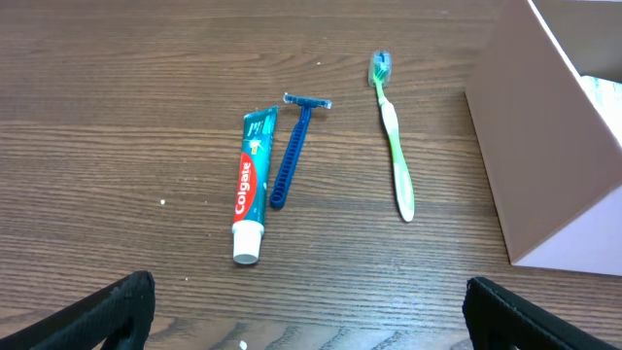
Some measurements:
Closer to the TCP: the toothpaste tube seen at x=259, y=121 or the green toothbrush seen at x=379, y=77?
toothpaste tube
